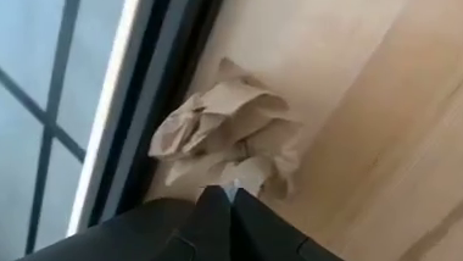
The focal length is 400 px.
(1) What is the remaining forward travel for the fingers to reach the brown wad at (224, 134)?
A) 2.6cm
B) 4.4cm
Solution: A
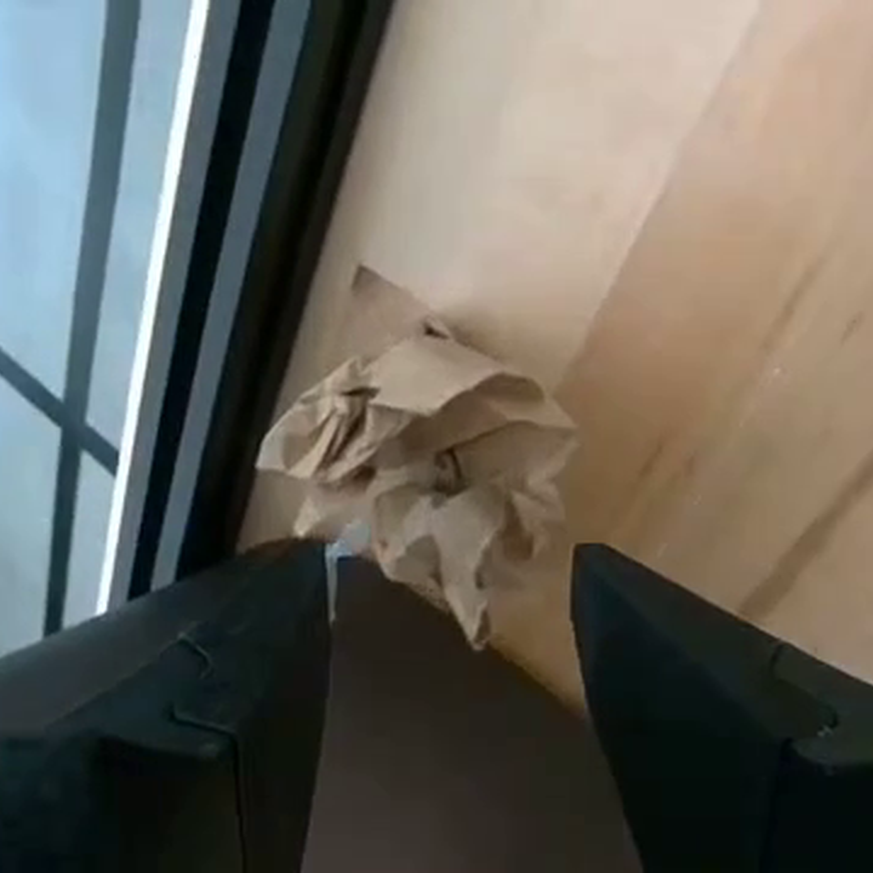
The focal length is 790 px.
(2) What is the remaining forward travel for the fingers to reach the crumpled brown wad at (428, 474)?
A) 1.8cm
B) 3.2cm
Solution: A
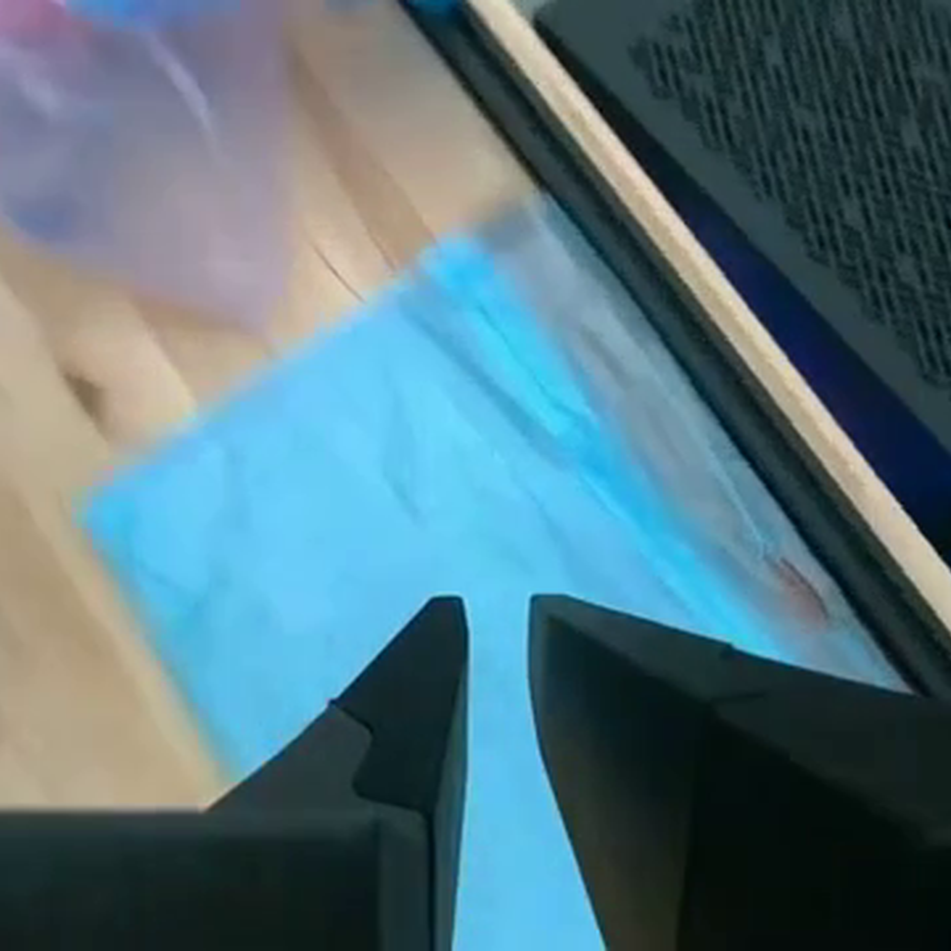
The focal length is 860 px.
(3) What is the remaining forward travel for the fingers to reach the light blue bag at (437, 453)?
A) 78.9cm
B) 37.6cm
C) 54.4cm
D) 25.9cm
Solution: D
